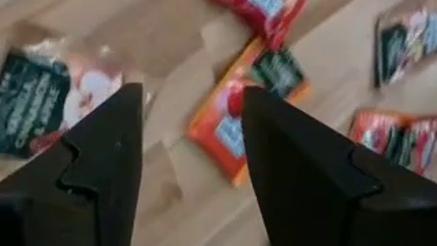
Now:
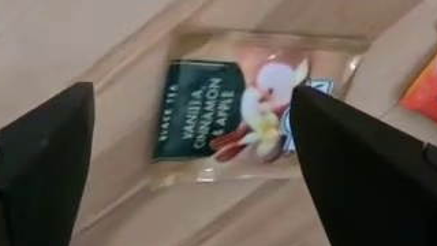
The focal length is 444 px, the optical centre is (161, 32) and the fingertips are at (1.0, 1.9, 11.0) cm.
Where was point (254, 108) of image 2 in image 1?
[75, 111]
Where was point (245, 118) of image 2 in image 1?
[65, 119]
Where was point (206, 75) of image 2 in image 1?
[39, 70]
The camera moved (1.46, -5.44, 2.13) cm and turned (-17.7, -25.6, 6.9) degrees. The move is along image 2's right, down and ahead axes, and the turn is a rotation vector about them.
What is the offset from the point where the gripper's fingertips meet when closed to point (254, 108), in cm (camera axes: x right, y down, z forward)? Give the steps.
Match in image 1: (75, 111)
Lens distortion: small
With the camera's turn undone = (75, 111) rotated by (17.7, 25.6, -6.9) degrees = (280, -32)
Shift in y = -32 - 108 = -140 px
Pixels from centre = -32 - 32 = -64 px
Depth = (focal length · move down - pixels from centre · move ahead) / shift = (444 · (-5.44) - (-64) · 2.13) / (-140) = (-2415.36 - (-136.32)) / (-140) = -2279.04 / (-140) = 16.3 cm
Right of the camera = (x - centre x) · depth / focal length = (254 - 161) · 16.3 / 444 = 3.4 cm
Down from the camera = (y - centre y) · depth / focal length = (108 - 32) · 16.3 / 444 = 2.8 cm
Offset = (right, down, depth) - fingertips = (3.4, 2.8, 16.3) - (1.0, 1.9, 11.0) = (2.4, 0.9, 5.3) cm
Is that point where the fingertips would close? no
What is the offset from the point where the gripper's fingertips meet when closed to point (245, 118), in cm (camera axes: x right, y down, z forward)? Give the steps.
Match in image 1: (65, 119)
Lens distortion: small
With the camera's turn undone = (65, 119) rotated by (17.7, 25.6, -6.9) degrees = (271, -23)
Shift in y = -23 - 118 = -141 px
Pixels from centre = -23 - 32 = -55 px
Depth = (focal length · move down - pixels from centre · move ahead) / shift = (444 · (-5.44) - (-55) · 2.13) / (-141) = (-2415.36 - (-117.15)) / (-141) = -2298.21 / (-141) = 16.3 cm
Right of the camera = (x - centre x) · depth / focal length = (245 - 161) · 16.3 / 444 = 3.1 cm
Down from the camera = (y - centre y) · depth / focal length = (118 - 32) · 16.3 / 444 = 3.2 cm
Offset = (right, down, depth) - fingertips = (3.1, 3.2, 16.3) - (1.0, 1.9, 11.0) = (2.1, 1.3, 5.3) cm
Is that point where the fingertips would close? no
